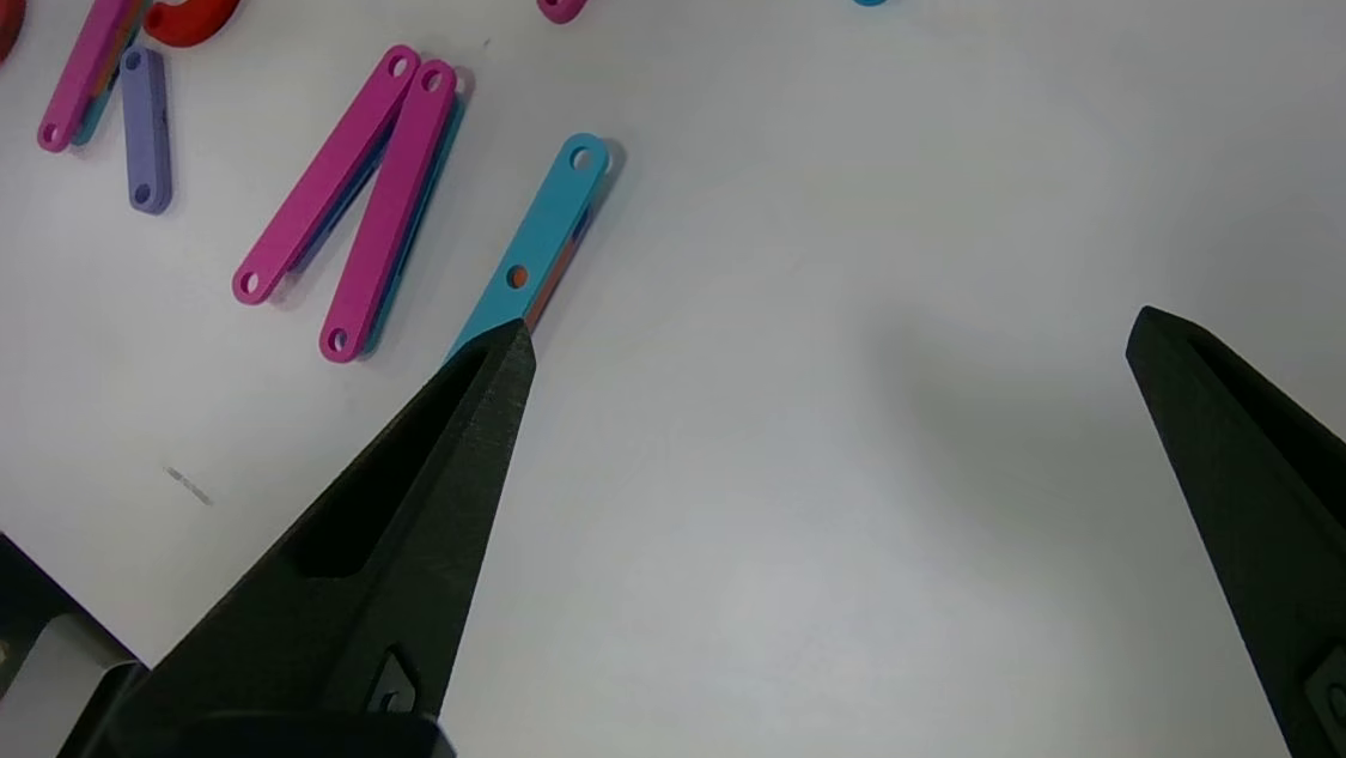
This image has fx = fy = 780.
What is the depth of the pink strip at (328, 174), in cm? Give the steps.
Actual span ~ 13.0 cm
Opposite edges: (242, 302), (413, 51)
Span in pixels = sqrt((413 - 242)**2 + (302 - 51)**2) = 304 px
Distance = focal length * actual span / span in pixels = 780 * 13.0 / 304 = 33.4 cm
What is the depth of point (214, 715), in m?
0.063
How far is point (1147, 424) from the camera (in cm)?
23.2
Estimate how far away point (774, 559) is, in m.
0.257
